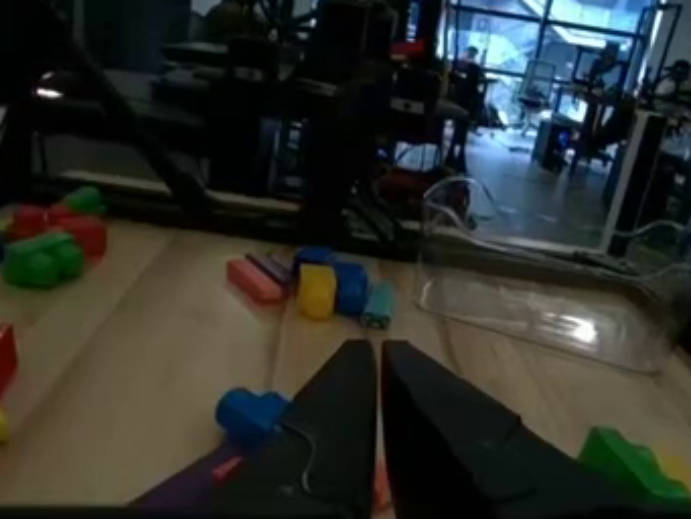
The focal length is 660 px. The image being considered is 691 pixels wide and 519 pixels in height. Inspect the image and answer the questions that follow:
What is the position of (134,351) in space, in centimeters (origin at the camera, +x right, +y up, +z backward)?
(-15.4, -6.7, -47.5)

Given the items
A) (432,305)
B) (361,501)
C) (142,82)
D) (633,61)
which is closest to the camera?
(361,501)

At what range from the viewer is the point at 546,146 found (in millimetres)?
5059

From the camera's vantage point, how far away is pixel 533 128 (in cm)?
517.0

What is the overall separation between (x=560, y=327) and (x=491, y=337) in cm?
8.5

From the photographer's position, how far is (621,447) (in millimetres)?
406

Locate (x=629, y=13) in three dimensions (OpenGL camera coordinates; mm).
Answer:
(2185, 1902, -5165)

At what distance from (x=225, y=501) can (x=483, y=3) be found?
18.043 ft

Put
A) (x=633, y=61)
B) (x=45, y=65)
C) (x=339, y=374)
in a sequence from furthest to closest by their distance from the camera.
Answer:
(x=633, y=61), (x=45, y=65), (x=339, y=374)

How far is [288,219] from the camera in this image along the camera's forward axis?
2.610 feet

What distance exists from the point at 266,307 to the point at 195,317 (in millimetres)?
70

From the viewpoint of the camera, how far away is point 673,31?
5131 millimetres

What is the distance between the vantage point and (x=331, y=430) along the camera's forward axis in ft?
0.24

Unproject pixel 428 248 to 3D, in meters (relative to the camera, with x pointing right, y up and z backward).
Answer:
(0.094, 0.013, -0.758)

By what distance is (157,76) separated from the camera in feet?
3.89

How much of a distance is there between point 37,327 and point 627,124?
16.421 ft

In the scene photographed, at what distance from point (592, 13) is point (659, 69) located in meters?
0.67

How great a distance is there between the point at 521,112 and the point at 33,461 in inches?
205.15

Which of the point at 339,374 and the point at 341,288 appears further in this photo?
the point at 341,288

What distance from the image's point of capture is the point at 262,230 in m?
0.76

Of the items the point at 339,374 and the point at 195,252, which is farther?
the point at 195,252

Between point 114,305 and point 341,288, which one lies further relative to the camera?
point 341,288

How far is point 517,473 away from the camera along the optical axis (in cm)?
6.5
